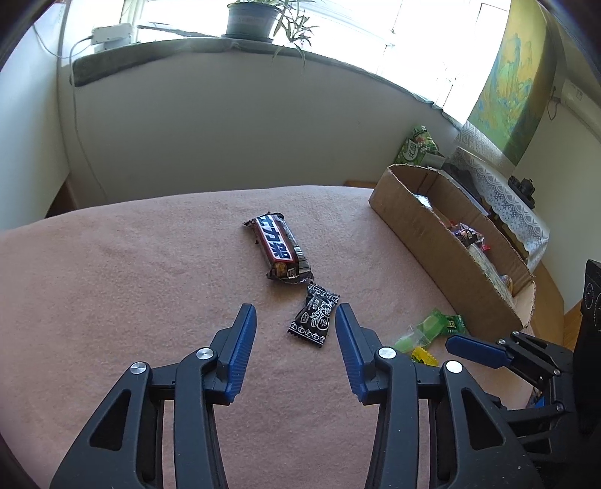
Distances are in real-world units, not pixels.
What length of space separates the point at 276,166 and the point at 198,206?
0.524 metres

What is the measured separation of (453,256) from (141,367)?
261 millimetres

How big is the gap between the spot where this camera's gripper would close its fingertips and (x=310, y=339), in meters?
0.043

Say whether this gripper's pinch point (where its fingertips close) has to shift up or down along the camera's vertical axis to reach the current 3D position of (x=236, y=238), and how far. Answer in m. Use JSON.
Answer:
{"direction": "up", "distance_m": 0.045}

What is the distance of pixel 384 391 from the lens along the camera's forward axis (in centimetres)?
6.0

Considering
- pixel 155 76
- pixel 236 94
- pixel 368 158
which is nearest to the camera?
pixel 155 76

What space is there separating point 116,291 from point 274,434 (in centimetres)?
15.6

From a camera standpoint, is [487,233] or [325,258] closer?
[325,258]

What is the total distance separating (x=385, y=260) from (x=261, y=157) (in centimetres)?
54.4

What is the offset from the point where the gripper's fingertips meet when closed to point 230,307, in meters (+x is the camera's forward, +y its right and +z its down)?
(0.033, -0.048, 0.008)

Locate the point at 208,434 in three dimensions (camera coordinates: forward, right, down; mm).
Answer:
(44, -24, 50)

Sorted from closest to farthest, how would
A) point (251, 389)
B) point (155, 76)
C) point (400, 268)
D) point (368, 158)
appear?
point (251, 389)
point (400, 268)
point (155, 76)
point (368, 158)

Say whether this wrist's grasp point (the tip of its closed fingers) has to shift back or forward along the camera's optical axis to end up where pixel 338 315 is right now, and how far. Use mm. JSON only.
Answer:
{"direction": "back", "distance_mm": 23}

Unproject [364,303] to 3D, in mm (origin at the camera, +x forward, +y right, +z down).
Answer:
(194, 61, 47)

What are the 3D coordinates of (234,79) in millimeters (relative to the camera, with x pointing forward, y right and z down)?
(438, -152, -417)

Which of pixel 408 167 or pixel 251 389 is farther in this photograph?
pixel 408 167

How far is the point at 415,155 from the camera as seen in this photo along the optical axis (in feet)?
2.541

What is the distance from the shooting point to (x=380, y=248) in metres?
0.247

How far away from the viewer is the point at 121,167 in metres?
0.466

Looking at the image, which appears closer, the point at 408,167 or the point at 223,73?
the point at 408,167

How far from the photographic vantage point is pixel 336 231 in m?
0.247

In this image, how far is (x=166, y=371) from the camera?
69mm

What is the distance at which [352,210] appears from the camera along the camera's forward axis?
28.0 centimetres

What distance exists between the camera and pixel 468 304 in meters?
0.192

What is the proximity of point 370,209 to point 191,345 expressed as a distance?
0.859 ft

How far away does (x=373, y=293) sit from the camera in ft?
0.670

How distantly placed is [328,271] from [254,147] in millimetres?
535
